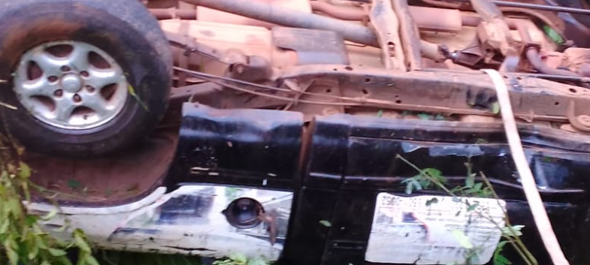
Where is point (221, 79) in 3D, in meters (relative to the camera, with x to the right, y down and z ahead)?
(-0.26, -0.19, 2.93)

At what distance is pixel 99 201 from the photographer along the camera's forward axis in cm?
292

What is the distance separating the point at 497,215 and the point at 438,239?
0.24 meters

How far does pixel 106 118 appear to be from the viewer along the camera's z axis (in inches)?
108

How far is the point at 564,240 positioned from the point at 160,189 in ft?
5.09

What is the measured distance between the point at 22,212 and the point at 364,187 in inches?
46.4

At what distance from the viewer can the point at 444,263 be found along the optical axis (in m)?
3.13

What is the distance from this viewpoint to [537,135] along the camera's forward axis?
2.97 m

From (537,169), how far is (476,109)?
32 centimetres

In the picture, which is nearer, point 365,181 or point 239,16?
point 365,181

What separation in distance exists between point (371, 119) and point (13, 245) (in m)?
1.31

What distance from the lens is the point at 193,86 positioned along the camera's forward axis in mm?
2973

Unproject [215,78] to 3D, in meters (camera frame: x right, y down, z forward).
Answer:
(-0.28, -0.19, 2.93)

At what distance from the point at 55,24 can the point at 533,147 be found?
68.0 inches

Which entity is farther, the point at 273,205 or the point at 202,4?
the point at 202,4

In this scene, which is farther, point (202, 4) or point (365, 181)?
point (202, 4)

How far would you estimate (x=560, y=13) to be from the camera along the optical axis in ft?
13.4

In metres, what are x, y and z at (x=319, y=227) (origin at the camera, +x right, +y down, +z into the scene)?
(0.09, 0.35, 2.98)

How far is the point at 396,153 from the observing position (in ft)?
9.43

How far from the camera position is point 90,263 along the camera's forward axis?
3053 mm

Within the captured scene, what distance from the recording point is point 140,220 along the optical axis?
2.92 metres
